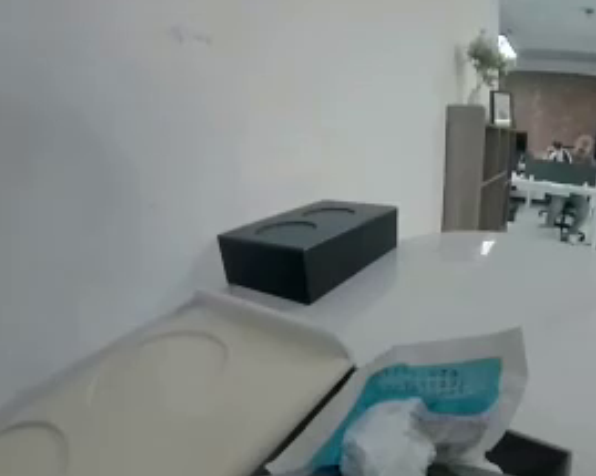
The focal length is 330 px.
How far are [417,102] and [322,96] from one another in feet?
1.436

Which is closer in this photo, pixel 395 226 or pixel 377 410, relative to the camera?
pixel 377 410

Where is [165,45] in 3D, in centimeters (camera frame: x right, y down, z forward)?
(-15.5, -21.9, 37.2)

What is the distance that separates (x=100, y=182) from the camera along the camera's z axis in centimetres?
34.3

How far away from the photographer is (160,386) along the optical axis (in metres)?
0.173

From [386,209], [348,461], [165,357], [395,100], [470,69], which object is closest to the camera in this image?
[348,461]

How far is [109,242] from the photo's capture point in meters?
0.355

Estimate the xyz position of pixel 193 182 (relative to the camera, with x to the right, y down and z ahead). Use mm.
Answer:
(-129, -70, 428)

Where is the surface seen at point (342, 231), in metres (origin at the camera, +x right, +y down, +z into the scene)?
(0.055, -0.009, 0.428)

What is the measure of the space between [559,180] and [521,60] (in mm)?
1999

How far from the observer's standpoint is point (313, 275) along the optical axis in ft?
1.272

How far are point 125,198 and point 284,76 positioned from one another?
30.0cm

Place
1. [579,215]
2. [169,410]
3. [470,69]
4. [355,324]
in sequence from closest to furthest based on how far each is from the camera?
1. [169,410]
2. [355,324]
3. [470,69]
4. [579,215]

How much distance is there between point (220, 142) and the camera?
451 mm

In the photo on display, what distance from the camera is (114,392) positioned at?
0.171 metres

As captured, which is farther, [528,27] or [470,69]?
[528,27]

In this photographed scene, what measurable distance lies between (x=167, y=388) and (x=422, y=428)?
0.451 feet

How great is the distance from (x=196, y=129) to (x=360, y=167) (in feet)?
1.261

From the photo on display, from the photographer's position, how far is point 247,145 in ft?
1.587

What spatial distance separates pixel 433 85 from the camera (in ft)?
3.179

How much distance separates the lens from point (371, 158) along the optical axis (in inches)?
29.15

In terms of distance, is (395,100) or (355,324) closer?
(355,324)

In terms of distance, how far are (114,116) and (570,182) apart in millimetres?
4184
